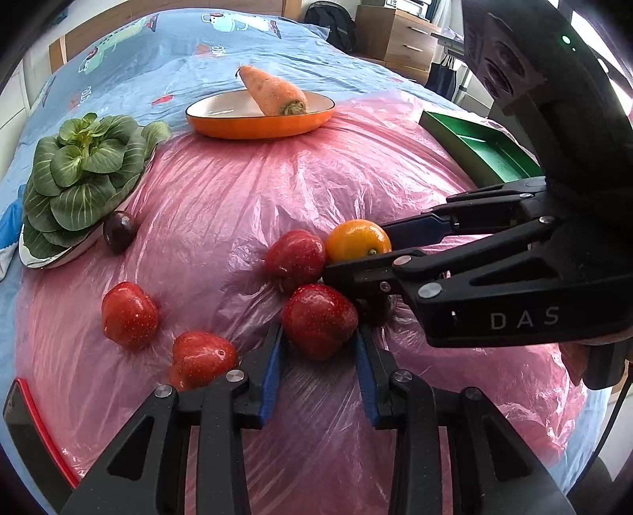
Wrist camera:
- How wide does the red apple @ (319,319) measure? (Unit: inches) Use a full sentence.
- The real width of the red apple @ (319,319) is roughly 1.2 inches.
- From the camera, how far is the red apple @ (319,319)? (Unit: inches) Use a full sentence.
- The range from the camera to the red apple @ (319,319) is 4.0 inches.
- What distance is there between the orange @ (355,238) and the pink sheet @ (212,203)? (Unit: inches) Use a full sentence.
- Between the orange @ (355,238) and the pink sheet @ (212,203), the distance is 3.8 inches.
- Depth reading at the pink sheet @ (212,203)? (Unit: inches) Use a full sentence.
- Looking through the camera, the pink sheet @ (212,203) is about 5.7 inches away.
